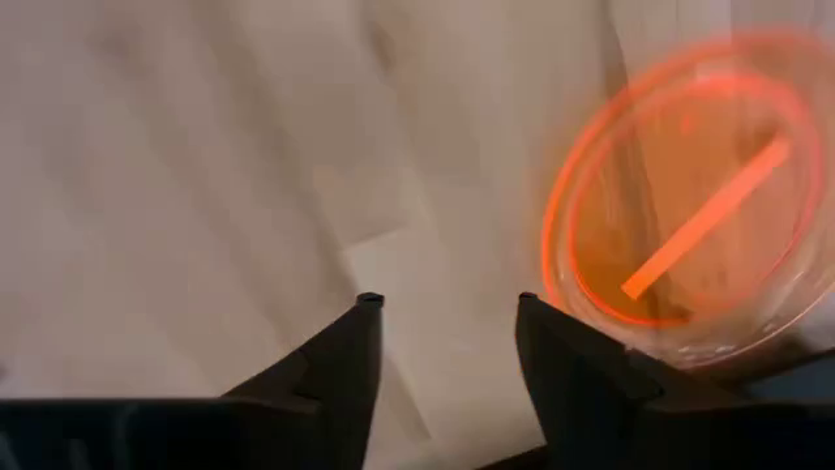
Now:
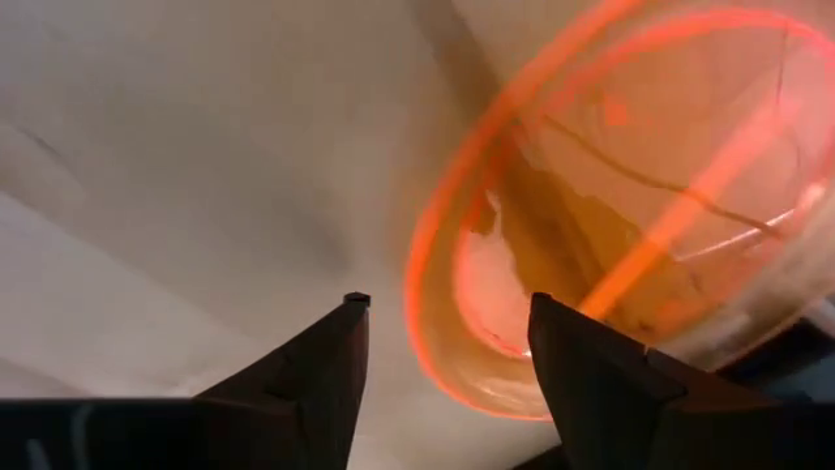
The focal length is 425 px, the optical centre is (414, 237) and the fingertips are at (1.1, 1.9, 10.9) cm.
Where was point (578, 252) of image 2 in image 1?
[647, 221]
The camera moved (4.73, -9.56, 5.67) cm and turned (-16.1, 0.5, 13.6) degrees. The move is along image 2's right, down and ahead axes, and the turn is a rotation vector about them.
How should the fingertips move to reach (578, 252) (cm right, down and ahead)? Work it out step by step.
In image 1: (647, 221)
Lens distortion: small
With the camera's turn undone = (647, 221) rotated by (16.1, -0.5, -13.6) degrees = (633, 39)
Parallax in y = 39 - 252 = -213 px
Pixels from centre = 39 - 237 = -198 px
Depth = (focal length * move down - pixels from centre * move ahead) / parallax = (425 * (-9.56) - (-198) * 5.67) / (-213) = (-4063 - (-1122.66)) / (-213) = -2940.34 / (-213) = 13.8 cm
Right of the camera = (x - centre x) * depth / focal length = (578 - 414) * 13.8 / 425 = 5.3 cm
Down from the camera = (y - centre y) * depth / focal length = (252 - 237) * 13.8 / 425 = 0.5 cm
From the fingertips = (right, down, depth) - fingertips = (5.3, 0.5, 13.8) - (1.1, 1.9, 10.9) = (4.2, -1.4, 2.9) cm
Between the fingers? no
